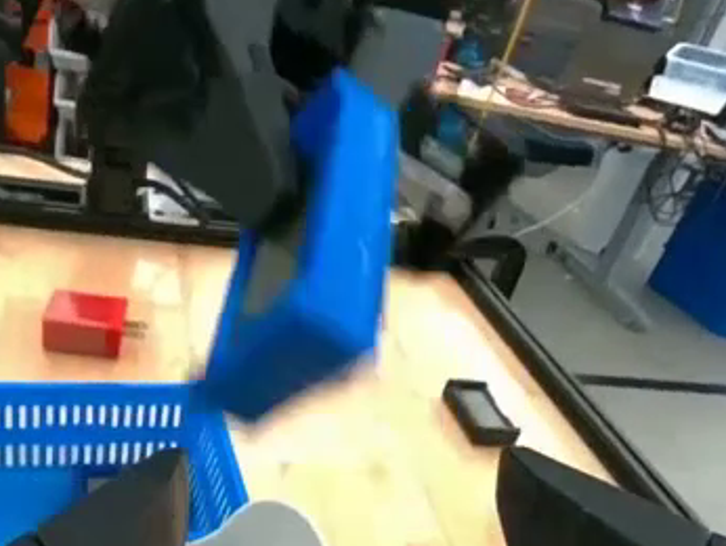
In image terms, is the red pronged block at [84, 316] left of the end effector?
A) No
B) Yes
B) Yes
Would moving the gripper 200 mm in its pointing direction leave it still before the red pronged block at [84, 316]?
A) No
B) Yes
B) Yes
